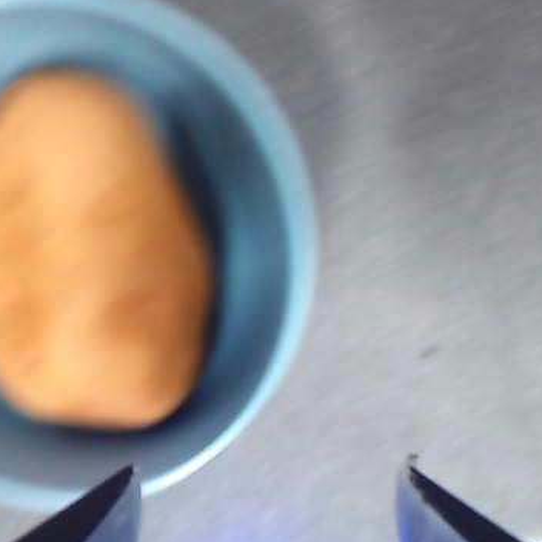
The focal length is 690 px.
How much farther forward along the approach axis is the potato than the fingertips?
about 0.049 meters
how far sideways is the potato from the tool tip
left: 0.048 meters
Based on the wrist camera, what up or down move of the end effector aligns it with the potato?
up: 0.035 meters
